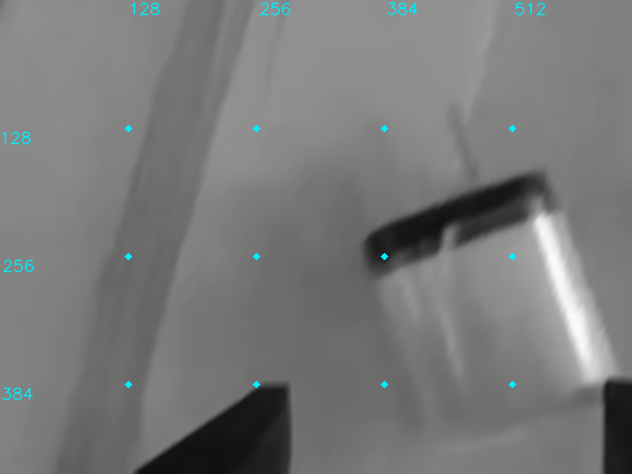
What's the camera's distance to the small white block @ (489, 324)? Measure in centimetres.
10.9
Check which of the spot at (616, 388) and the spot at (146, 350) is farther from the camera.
spot at (146, 350)
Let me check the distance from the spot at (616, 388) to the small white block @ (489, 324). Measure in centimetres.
2.0
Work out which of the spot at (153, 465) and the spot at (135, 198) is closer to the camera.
spot at (153, 465)
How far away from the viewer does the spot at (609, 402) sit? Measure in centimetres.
9.9
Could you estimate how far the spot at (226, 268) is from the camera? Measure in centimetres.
14.4
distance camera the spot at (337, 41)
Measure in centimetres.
14.8
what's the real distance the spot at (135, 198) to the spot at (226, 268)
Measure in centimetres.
2.2
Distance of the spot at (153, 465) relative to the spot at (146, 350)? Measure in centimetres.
6.5
